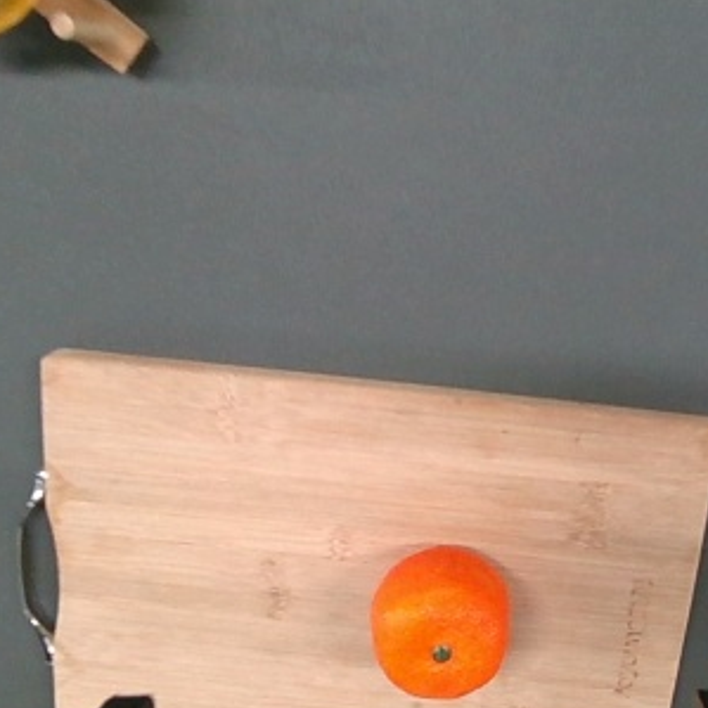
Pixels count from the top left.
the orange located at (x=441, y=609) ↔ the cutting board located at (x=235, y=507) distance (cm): 12.1
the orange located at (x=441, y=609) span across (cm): 6.3
